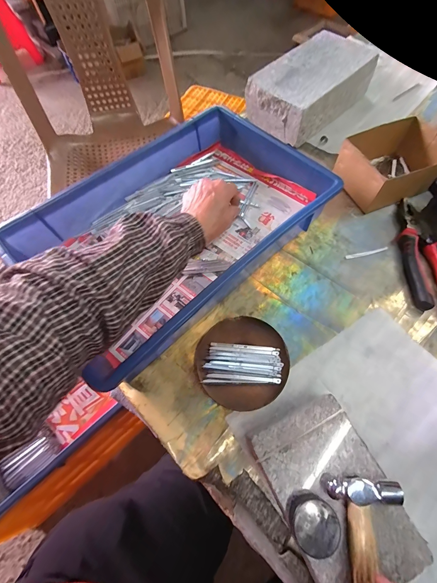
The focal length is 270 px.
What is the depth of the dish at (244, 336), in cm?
34.9
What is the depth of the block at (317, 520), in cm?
22.7
